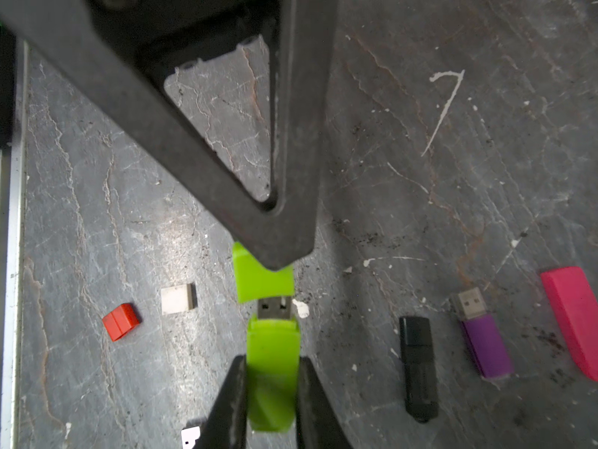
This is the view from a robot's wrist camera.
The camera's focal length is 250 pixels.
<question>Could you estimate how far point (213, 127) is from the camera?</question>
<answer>18.4 centimetres</answer>
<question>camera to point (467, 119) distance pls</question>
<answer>19.0 centimetres</answer>
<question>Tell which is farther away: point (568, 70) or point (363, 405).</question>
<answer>point (568, 70)</answer>
